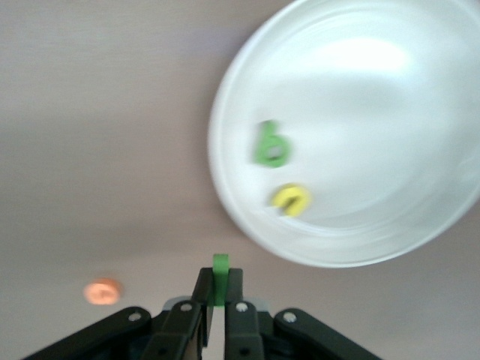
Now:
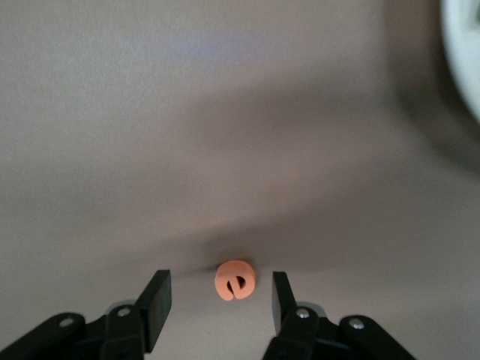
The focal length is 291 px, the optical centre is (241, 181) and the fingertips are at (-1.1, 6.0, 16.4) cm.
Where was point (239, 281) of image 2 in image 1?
[102, 294]
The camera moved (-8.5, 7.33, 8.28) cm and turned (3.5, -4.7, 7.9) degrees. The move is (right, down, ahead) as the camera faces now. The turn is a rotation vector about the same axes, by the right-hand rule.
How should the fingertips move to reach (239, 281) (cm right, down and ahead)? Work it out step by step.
Same point in image 1: (102, 294)
Lens distortion: small
Corrected for the turn = (102, 294) rotated by (-3.5, 4.7, -7.9) degrees = (145, 327)
Parallax in x = 145 - 239 = -94 px
Pixels from centre = 145 - 241 = -96 px
Depth = (focal length · move right - pixels from centre · move ahead) / parallax = (291 · (-8.5) - (-96) · 8.28) / (-94) = (-2473.5 - (-794.88)) / (-94) = -1678.62 / (-94) = 17.9 cm
Right of the camera = (x - centre x) · depth / focal length = (239 - 241) · 17.9 / 291 = -0.1 cm
Down from the camera = (y - centre y) · depth / focal length = (281 - 181) · 17.9 / 291 = 6.2 cm
From the fingertips = (right, down, depth) - fingertips = (-0.1, 6.2, 17.9) - (-1.1, 6.0, 16.4) = (1.0, 0.2, 1.5) cm
Is that point where the fingertips would close? maybe
